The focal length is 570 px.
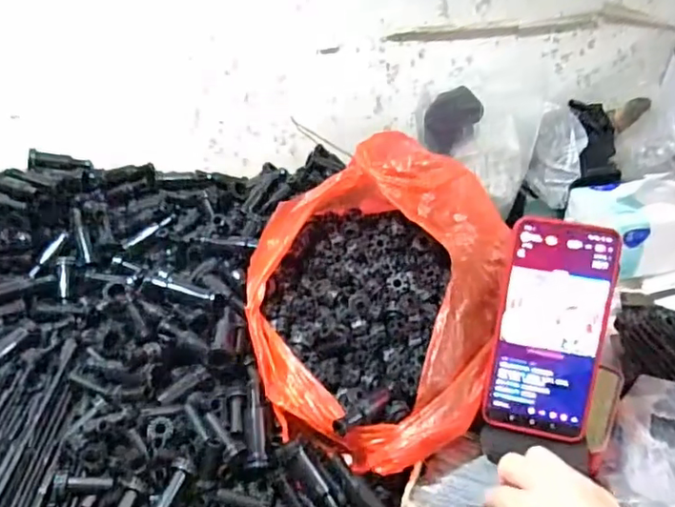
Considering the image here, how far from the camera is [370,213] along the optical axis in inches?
23.44

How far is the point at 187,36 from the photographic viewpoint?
653mm

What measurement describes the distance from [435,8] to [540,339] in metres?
0.424

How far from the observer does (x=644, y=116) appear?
0.709 metres

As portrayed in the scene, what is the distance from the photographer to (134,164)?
707 mm

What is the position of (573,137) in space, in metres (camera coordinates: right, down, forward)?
(0.273, -0.134, 0.665)

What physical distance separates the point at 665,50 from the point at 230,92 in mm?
589

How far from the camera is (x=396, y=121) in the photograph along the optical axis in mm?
748

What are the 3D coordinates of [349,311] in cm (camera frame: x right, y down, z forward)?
(1.0, 5.0, 49.6)

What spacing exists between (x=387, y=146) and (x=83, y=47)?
0.372m

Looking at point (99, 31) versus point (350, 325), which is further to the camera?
point (99, 31)

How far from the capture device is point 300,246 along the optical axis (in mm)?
544

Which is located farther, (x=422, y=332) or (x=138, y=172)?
(x=138, y=172)

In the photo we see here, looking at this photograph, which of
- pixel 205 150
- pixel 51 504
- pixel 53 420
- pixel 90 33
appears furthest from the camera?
pixel 205 150

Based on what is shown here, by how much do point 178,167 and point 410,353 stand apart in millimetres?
406

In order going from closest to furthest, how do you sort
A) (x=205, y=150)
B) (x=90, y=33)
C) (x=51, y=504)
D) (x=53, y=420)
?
1. (x=51, y=504)
2. (x=53, y=420)
3. (x=90, y=33)
4. (x=205, y=150)

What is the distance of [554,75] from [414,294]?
41.9cm

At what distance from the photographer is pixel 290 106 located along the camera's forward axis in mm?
706

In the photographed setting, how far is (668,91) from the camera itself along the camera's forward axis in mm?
785

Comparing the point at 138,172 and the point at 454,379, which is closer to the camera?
the point at 454,379

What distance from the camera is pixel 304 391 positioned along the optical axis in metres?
0.446

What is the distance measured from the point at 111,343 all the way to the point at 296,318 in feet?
0.522

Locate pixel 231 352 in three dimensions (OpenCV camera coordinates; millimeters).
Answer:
(-85, 79, 458)
